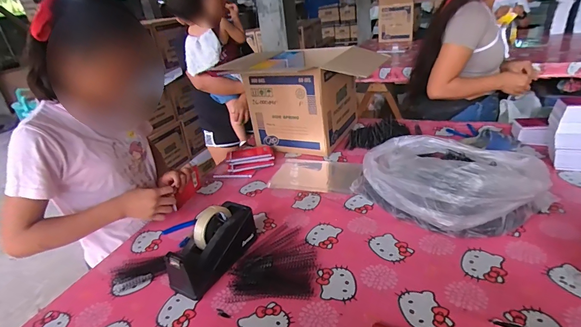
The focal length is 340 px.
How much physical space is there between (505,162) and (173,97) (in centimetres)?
209.4

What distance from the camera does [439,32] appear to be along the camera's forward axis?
4.195 feet

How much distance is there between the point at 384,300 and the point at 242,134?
130.2 cm

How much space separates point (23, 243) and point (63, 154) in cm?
20.9

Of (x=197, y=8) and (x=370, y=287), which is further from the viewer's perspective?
(x=197, y=8)

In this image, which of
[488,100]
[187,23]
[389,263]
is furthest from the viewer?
[187,23]

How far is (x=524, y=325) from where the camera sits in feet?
1.75

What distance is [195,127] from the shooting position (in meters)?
2.57

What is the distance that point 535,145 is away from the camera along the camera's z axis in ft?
3.38

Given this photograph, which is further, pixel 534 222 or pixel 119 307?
pixel 534 222

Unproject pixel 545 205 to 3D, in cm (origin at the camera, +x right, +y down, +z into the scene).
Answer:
(59.2, 9.6, 78.1)

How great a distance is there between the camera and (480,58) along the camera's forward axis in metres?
1.24

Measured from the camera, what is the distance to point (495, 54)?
48.22 inches

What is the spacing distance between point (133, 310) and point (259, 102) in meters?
0.75

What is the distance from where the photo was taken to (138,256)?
79.8 cm

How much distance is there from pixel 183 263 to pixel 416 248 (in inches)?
18.74

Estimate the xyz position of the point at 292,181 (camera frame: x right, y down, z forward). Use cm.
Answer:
(0.6, 6.0, 114.8)

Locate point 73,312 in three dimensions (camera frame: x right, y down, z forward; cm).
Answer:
(-43.2, 29.6, 66.8)

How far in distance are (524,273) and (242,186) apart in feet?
2.41

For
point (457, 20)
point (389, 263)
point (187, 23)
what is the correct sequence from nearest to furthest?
point (389, 263) → point (457, 20) → point (187, 23)

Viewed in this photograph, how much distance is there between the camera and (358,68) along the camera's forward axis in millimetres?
1145

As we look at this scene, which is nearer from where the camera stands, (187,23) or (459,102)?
(459,102)

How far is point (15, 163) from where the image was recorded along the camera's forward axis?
70.7 centimetres
